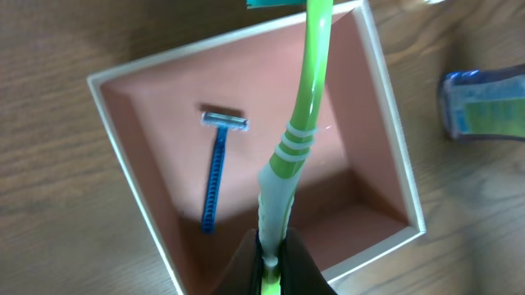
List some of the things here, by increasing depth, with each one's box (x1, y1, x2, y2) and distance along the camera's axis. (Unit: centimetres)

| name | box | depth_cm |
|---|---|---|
| blue razor | [201, 111, 249, 234] | 25.6 |
| white box | [88, 1, 425, 294] | 29.8 |

